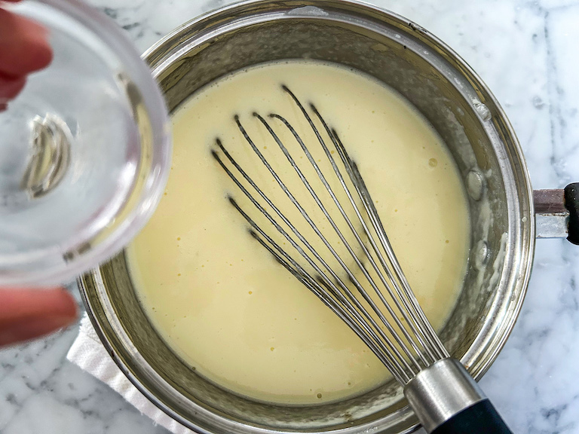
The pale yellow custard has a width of 174 mm.
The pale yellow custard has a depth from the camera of 390 mm.
